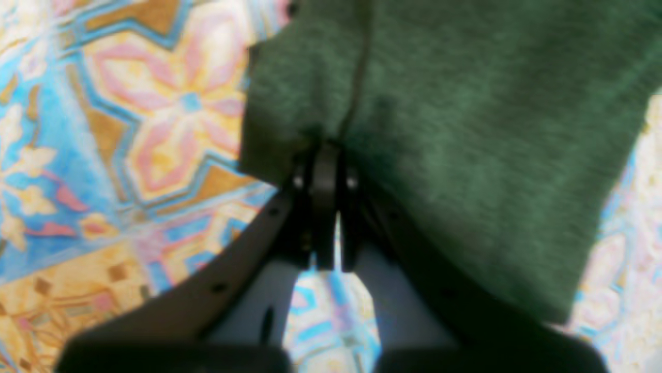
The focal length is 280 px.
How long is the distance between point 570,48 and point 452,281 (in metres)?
0.140

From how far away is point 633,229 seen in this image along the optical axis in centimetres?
17.9

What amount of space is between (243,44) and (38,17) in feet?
0.265

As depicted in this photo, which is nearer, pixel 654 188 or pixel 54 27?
pixel 54 27

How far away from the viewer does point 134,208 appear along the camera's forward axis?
0.426 feet

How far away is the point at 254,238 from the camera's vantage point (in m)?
0.073

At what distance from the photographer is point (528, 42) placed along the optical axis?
5.02 inches

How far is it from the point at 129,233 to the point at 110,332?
0.104 m

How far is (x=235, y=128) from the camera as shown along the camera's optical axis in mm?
131

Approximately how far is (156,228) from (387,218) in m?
0.112

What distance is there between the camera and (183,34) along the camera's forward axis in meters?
0.120

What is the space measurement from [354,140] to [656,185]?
0.205 meters

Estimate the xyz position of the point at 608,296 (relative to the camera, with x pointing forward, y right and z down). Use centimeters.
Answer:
(18.7, 18.7, 7.3)

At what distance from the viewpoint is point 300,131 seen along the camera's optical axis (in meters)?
0.113

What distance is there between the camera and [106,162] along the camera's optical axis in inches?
4.89

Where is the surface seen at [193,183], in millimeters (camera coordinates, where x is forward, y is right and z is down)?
(132, -64, -2)

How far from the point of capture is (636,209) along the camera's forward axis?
0.578 feet

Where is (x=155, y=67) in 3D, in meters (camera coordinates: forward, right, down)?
(0.121, -0.075, -0.051)

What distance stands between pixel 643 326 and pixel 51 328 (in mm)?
370

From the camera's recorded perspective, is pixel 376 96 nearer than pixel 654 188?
Yes

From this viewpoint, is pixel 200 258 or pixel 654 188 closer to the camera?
pixel 200 258
